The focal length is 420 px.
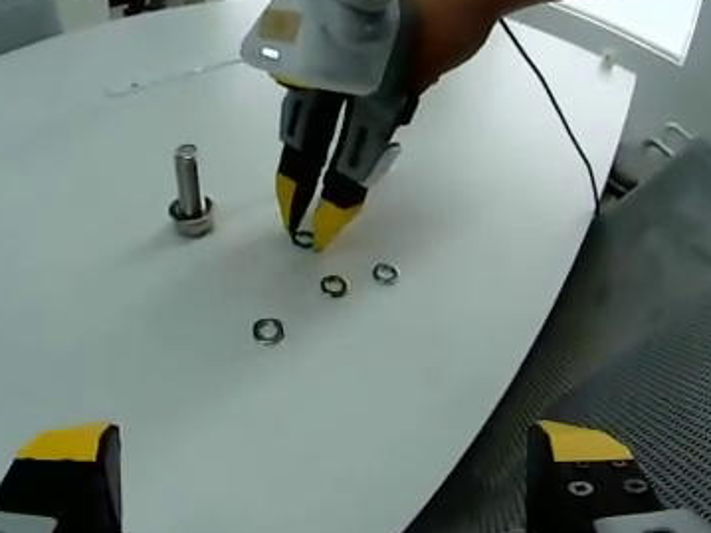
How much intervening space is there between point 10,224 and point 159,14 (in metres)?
0.935

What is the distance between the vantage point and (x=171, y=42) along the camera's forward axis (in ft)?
2.267

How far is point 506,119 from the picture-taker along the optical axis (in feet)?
1.976

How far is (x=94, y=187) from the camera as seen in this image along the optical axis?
0.326 metres

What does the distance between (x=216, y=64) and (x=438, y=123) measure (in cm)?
37.3

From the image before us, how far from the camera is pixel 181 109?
46.0 centimetres

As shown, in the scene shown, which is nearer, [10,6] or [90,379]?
[90,379]

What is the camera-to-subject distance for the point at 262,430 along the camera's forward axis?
8.06 inches

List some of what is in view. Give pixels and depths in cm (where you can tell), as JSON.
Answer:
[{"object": "steel bolt", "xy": [189, 185], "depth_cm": 27.3}, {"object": "mesh chair", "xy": [648, 361]}]

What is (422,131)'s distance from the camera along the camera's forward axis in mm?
504

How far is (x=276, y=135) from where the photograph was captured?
1.436 feet

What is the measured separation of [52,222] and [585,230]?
517 millimetres

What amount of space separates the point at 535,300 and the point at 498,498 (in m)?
0.168

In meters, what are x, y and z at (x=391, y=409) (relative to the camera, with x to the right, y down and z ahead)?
(0.021, 0.081, 0.228)

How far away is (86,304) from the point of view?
0.236 metres

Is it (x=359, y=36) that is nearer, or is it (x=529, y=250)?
(x=359, y=36)

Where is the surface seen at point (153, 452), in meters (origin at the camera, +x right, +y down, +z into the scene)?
(-0.100, 0.097, 0.181)

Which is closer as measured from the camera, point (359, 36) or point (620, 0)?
point (359, 36)
